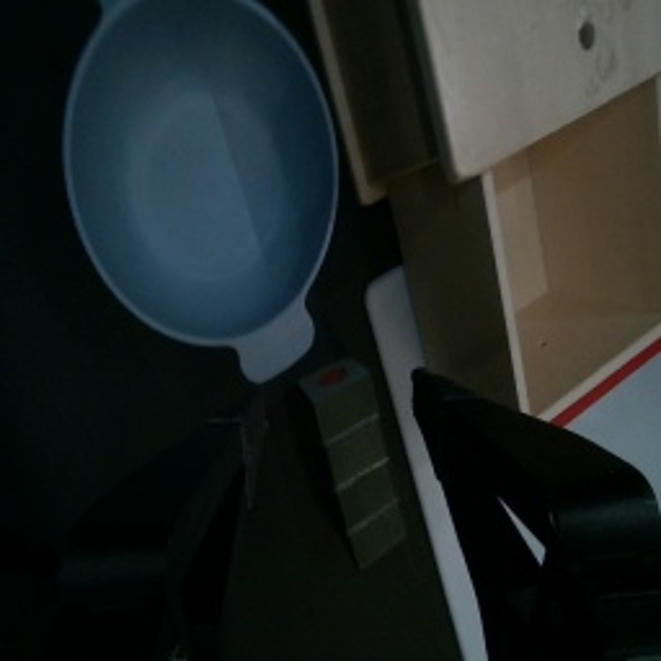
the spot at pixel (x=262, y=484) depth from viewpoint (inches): 10
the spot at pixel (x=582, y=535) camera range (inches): 3
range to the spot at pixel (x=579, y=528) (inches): 3
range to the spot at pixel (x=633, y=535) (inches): 3
